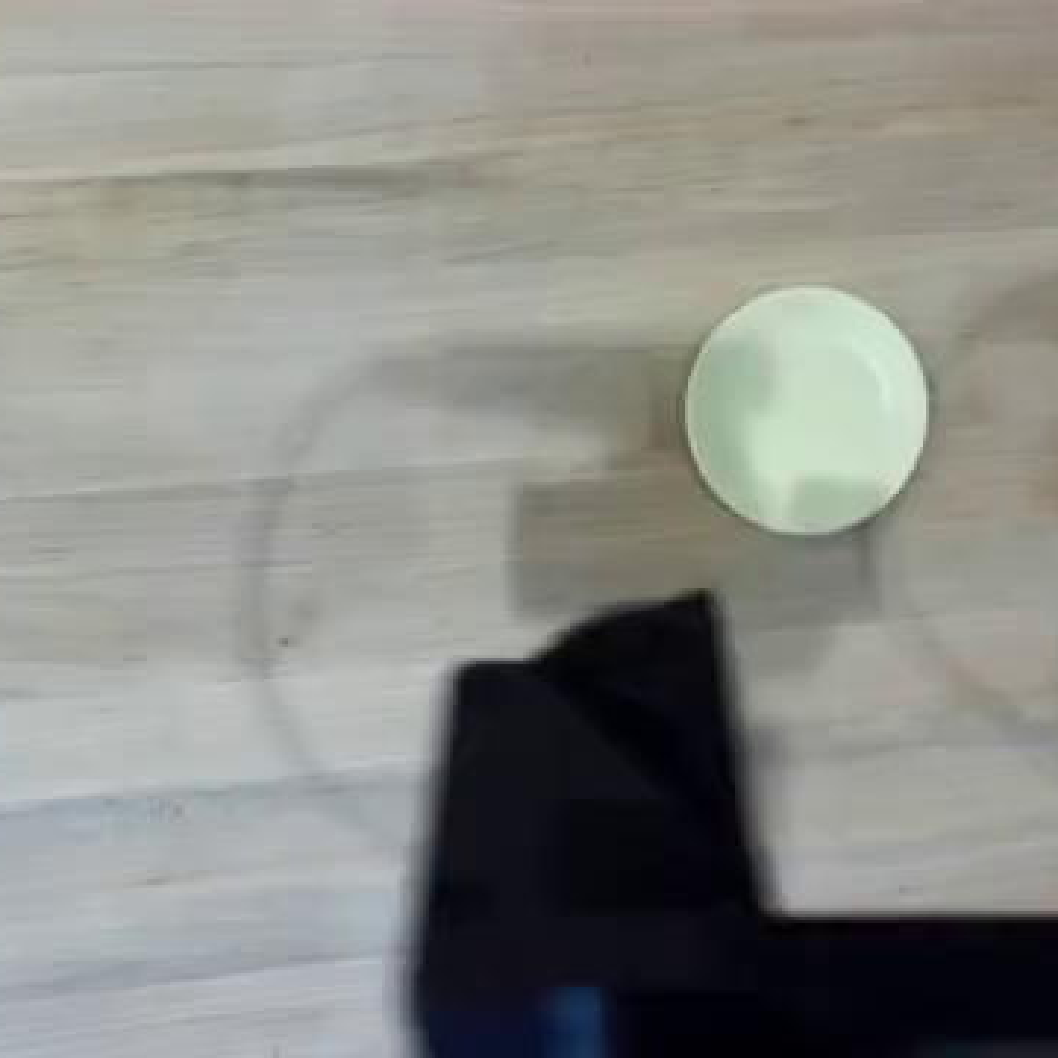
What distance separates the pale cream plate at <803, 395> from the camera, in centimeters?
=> Estimated at 50.3 centimeters.
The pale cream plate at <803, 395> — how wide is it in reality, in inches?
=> Best guess: 4.5 inches.
